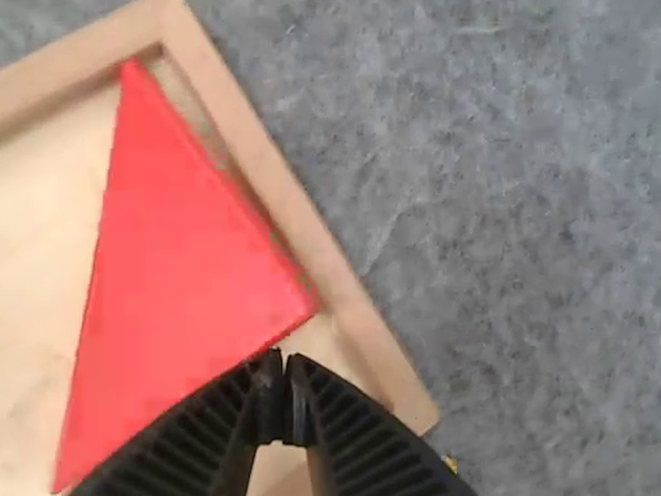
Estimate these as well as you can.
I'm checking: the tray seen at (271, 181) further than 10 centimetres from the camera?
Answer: Yes
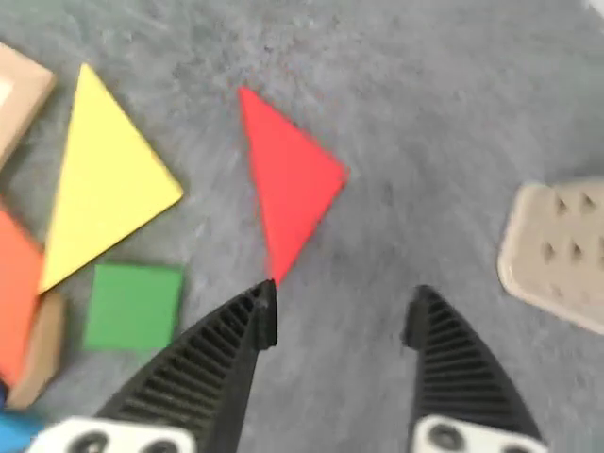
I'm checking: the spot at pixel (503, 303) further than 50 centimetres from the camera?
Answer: No
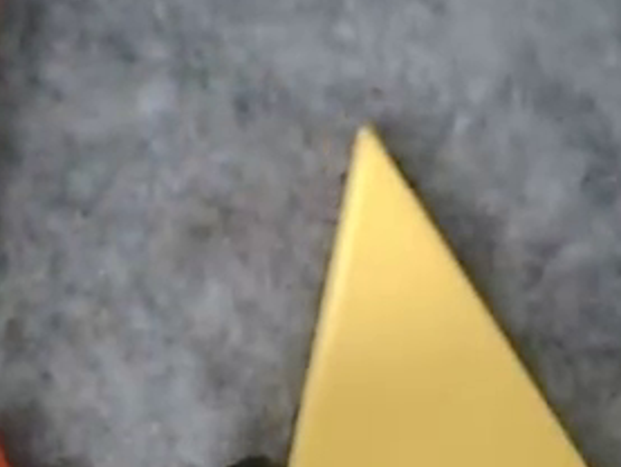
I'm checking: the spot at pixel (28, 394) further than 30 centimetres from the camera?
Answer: No
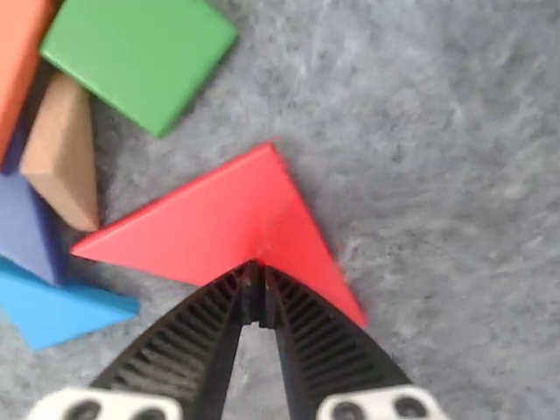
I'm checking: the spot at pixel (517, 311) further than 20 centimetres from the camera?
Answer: No
